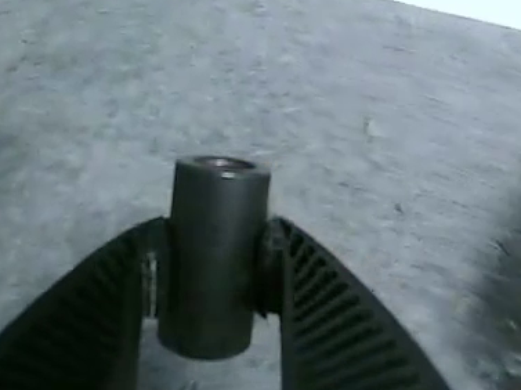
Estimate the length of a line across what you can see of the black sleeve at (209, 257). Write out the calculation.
True size ~ 1.7 cm
Edge pixels: (168, 251), (257, 264)
Size in pixels = sqrt((257 - 168)**2 + (264 - 251)**2) = 90 px
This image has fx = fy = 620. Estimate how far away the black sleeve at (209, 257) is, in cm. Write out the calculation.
Distance from the camera = focal length * true size / size in pixels = 620 * 1.7 / 90 = 11.7 cm
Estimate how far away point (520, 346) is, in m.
0.234
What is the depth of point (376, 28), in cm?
43.1
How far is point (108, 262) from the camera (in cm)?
10.6
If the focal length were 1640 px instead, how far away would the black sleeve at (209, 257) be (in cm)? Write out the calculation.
Distance from the camera = focal length * true size / size in pixels = 1640 * 1.7 / 90 = 31.0 cm
